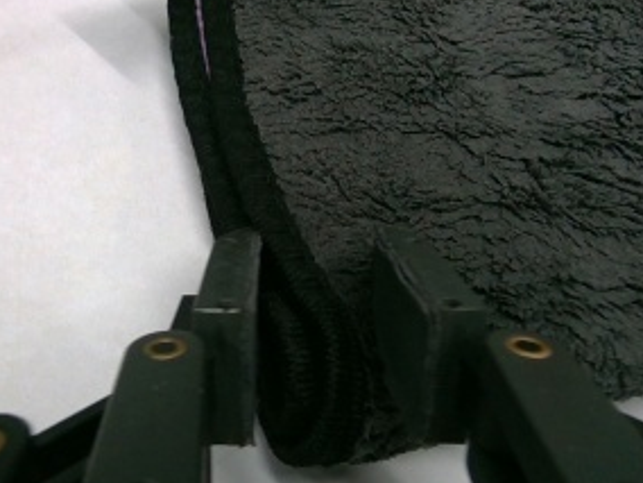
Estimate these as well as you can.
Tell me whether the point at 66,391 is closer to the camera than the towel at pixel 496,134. Yes.
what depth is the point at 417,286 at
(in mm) 77 mm.
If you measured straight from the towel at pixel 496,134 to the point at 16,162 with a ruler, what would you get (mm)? 120 mm.
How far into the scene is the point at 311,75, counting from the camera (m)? 0.124 m.
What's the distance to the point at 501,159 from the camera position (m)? 0.116 m.
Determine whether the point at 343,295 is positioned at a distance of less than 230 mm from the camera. Yes.
